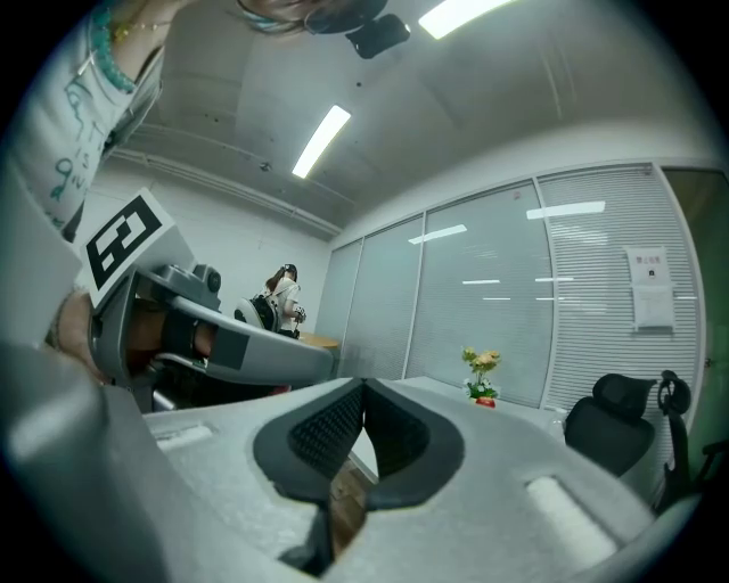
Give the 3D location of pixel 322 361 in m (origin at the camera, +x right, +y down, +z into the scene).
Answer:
(-0.028, 0.046, 0.109)

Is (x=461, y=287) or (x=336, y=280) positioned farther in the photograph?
(x=336, y=280)

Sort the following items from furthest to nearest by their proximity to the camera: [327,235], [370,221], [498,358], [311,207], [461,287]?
[327,235], [311,207], [370,221], [461,287], [498,358]

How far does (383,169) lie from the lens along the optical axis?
8.987ft

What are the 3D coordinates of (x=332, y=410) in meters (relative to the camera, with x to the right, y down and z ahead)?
(-0.015, 0.054, 0.070)

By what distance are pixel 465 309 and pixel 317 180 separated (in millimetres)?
3611

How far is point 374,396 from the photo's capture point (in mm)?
90

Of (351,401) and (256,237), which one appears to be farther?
(256,237)

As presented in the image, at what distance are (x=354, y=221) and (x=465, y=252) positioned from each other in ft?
7.711

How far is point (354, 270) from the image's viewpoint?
9.040 feet

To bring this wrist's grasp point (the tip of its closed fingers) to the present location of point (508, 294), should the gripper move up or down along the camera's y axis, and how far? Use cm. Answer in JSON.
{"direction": "up", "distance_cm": 4.9}

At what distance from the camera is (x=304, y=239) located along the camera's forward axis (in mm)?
3513

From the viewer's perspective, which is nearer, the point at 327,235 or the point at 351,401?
the point at 351,401

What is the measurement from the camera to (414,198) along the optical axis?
2.038 metres

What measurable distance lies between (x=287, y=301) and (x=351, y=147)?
2730mm

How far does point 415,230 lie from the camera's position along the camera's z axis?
1911mm

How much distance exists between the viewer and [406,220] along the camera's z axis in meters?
2.050

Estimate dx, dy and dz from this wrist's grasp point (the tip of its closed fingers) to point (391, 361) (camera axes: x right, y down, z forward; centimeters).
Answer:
(27.9, 65.8, 161.8)

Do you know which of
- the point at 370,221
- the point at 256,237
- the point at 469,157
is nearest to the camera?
the point at 469,157

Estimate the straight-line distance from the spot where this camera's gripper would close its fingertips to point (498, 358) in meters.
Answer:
1.034

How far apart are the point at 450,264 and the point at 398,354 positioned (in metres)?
1.012

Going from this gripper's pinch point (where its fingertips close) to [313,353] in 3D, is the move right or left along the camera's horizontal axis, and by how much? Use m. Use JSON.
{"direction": "left", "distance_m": 0.026}

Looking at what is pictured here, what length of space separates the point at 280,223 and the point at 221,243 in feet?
4.099

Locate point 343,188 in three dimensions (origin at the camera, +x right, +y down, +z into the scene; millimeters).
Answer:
(-467, -2254, 3333)

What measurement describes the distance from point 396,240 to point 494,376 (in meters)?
1.774

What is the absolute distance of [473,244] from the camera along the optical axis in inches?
51.62

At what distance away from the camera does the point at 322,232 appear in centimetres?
374.5
